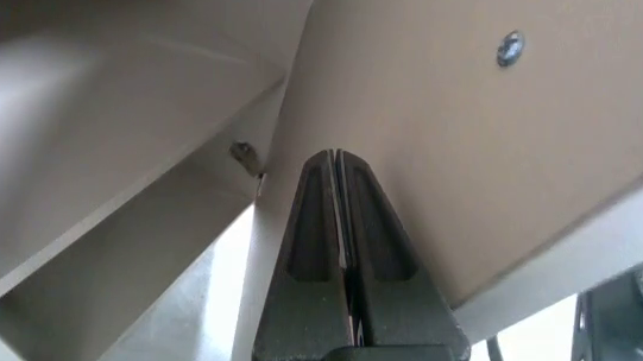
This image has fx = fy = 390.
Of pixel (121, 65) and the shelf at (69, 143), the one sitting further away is pixel (121, 65).
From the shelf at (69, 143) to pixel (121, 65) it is 12 cm.
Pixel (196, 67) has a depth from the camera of 44 cm.
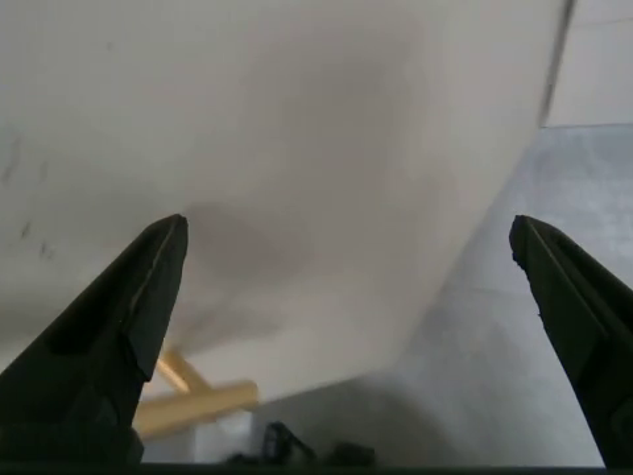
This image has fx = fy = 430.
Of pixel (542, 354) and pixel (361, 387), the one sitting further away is pixel (361, 387).
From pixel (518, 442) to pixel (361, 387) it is 23 cm.
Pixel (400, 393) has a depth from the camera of 67 cm.
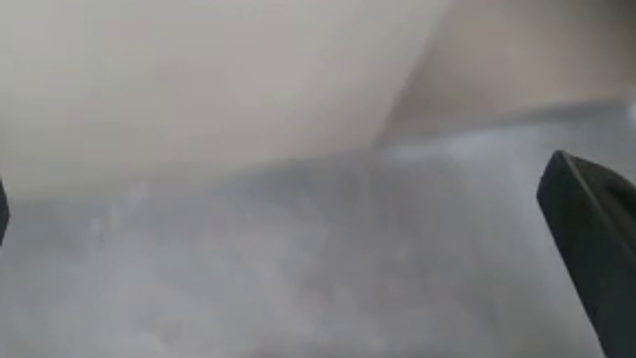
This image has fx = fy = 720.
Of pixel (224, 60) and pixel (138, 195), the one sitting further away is pixel (138, 195).
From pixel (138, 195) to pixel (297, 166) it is 18 cm.
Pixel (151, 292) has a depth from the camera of 74 cm.
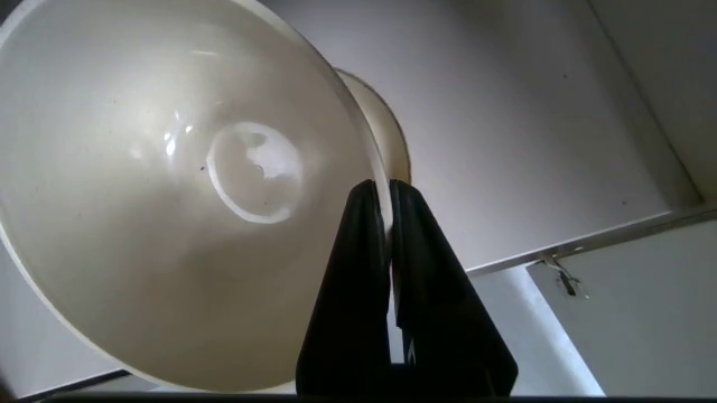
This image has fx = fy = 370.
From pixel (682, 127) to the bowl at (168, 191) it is 23 cm.
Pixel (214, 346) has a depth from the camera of 15 cm.
